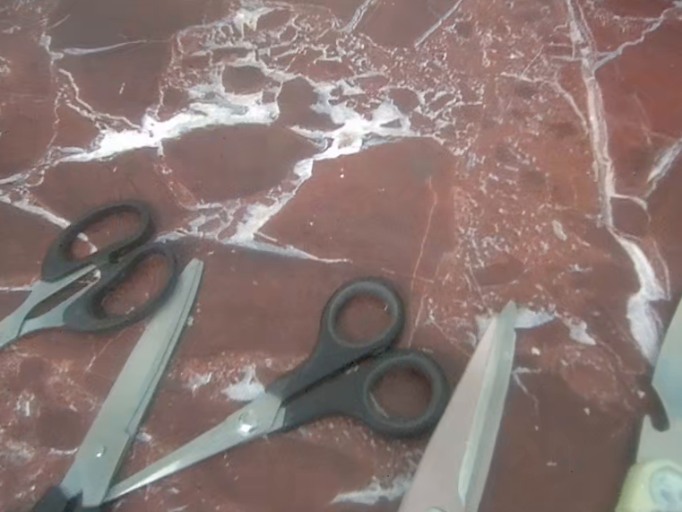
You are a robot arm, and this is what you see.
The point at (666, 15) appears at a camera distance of 345 mm.
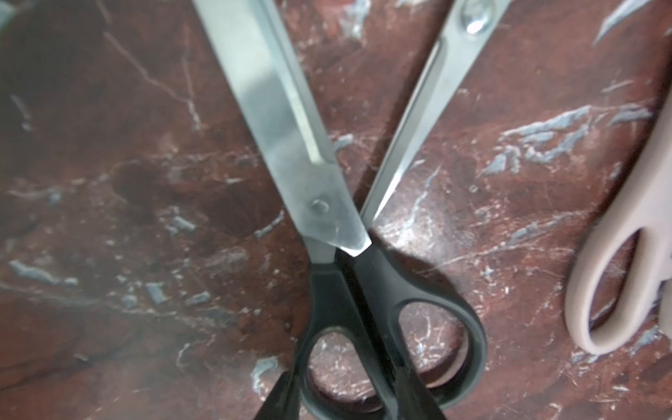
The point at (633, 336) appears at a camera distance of 117 mm.
